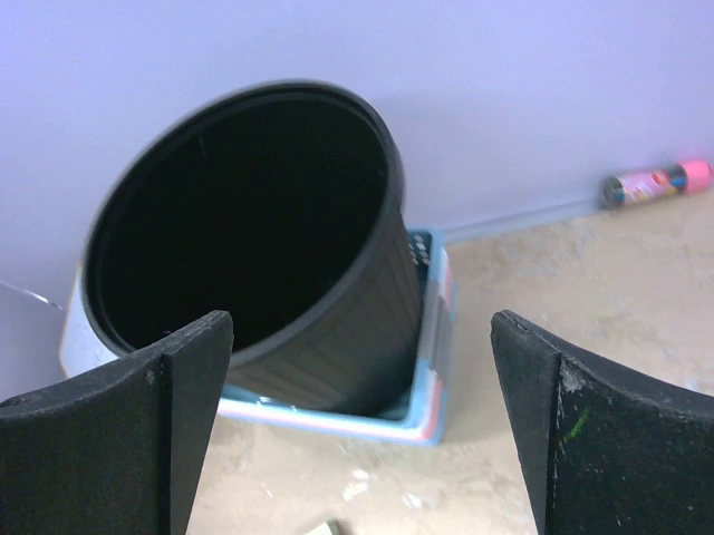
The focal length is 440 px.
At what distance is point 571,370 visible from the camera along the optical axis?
0.09 meters

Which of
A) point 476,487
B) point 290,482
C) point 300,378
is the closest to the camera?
point 300,378

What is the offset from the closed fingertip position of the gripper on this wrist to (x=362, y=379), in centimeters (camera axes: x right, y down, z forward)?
(-0.1, 7.1, 20.8)

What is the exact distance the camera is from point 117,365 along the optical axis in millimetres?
96

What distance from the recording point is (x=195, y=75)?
0.45 metres

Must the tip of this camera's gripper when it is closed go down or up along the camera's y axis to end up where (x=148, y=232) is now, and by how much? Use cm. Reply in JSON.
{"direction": "up", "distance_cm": 5.0}

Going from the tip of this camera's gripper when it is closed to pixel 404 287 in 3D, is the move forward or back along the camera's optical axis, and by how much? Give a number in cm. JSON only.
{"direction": "forward", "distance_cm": 18.8}

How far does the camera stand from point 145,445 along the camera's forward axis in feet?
0.30

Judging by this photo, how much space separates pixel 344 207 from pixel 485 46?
0.708 feet

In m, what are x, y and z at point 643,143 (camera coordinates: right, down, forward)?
(0.356, -0.167, 0.553)

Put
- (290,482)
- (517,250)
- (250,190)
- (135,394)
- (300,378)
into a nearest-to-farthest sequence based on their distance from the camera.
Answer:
(135,394)
(300,378)
(250,190)
(290,482)
(517,250)

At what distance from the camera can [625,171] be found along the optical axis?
59.7cm

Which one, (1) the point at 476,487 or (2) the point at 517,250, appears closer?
(1) the point at 476,487

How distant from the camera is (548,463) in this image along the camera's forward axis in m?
0.10

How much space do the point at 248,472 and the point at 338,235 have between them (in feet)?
1.18

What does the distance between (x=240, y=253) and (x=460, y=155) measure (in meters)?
0.30

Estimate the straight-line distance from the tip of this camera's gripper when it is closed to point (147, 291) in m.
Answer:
0.26

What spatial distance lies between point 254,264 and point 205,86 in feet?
0.65

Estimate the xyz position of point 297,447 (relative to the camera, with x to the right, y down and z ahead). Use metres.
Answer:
(-0.092, 0.238, 0.597)

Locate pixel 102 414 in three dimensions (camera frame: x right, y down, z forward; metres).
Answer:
(-0.046, 0.025, 0.076)

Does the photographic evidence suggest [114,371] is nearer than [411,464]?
Yes

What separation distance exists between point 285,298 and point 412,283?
0.683 ft

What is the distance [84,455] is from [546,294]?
1.962ft

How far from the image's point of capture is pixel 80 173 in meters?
0.56

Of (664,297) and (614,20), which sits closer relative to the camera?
(614,20)

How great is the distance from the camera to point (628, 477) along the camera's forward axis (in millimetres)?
73

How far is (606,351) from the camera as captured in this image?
536 millimetres
